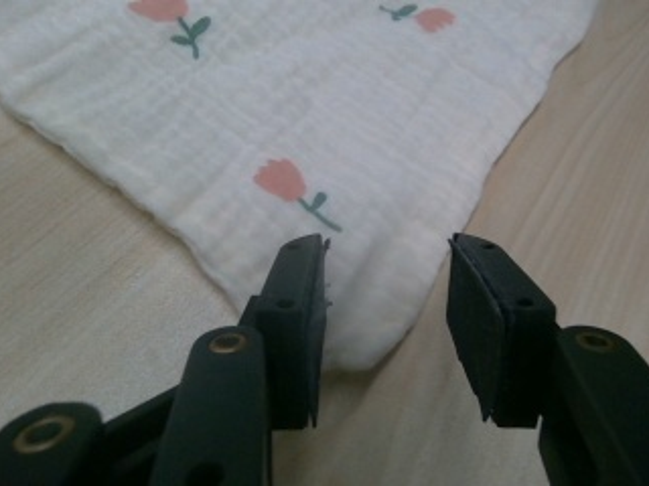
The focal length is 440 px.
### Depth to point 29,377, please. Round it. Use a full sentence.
Seen from the camera, point 29,377 lies at a depth of 10 cm.

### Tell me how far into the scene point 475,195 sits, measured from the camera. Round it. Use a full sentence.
From the viewpoint of this photo, point 475,195 is 14 cm away.

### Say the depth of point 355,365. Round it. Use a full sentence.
The distance from the camera to point 355,365 is 11 cm.

